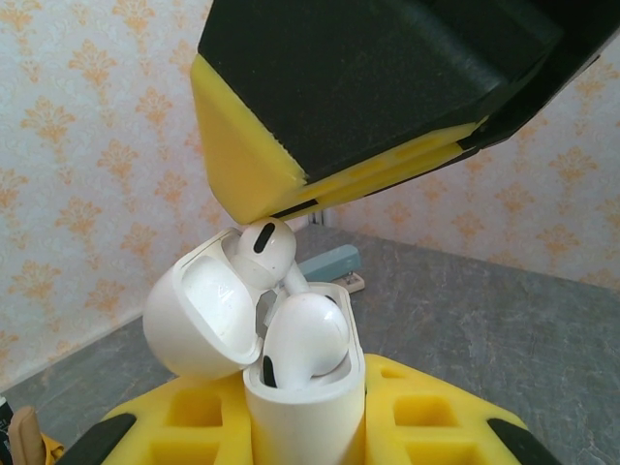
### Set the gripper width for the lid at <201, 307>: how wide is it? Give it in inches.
The lid at <201, 307> measures 0.9 inches across.

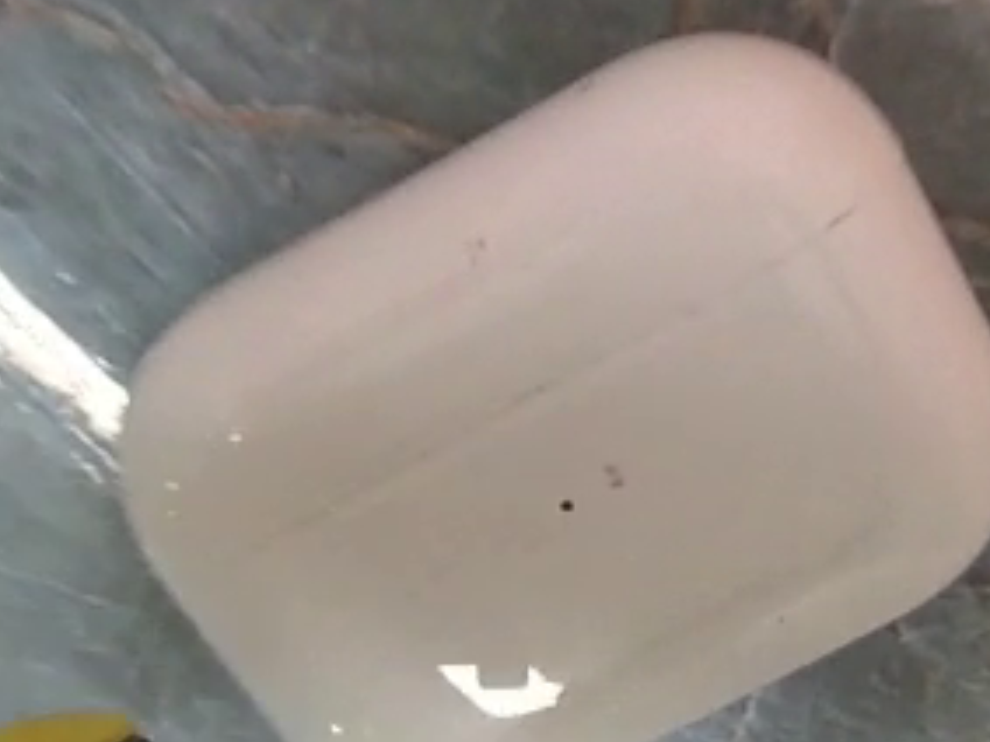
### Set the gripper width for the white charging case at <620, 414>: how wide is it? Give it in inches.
The white charging case at <620, 414> measures 2.3 inches across.

